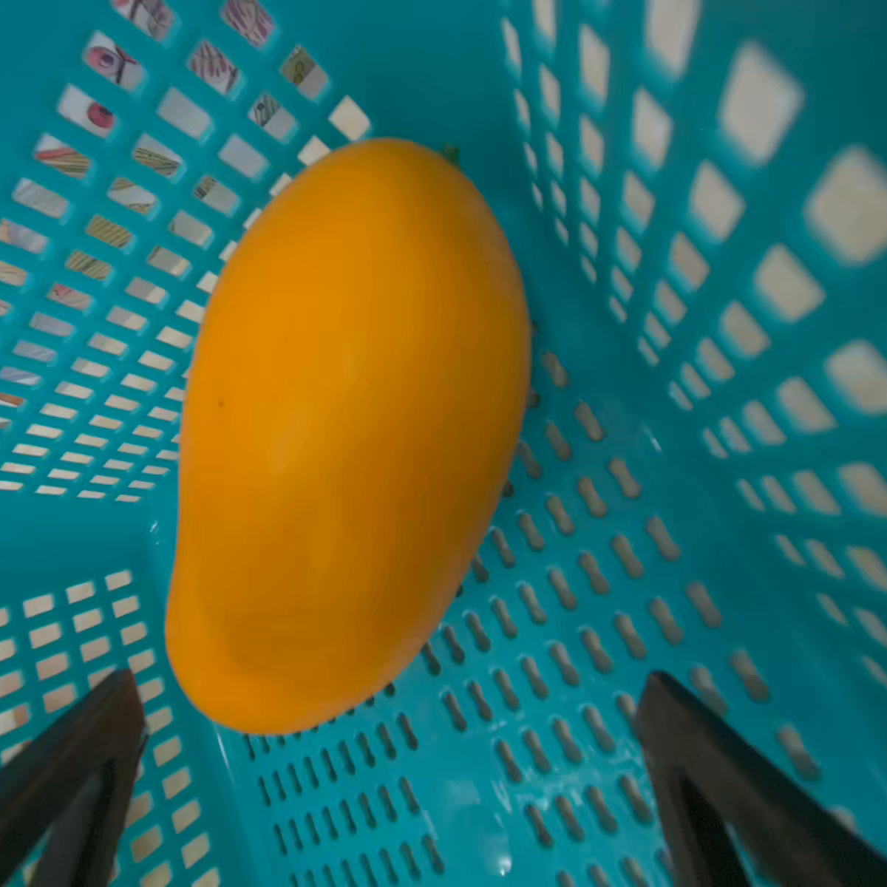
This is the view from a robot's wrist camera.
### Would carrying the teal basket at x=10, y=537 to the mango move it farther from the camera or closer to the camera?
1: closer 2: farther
1

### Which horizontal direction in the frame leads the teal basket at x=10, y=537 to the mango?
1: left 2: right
2

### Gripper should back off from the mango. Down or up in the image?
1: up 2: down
2

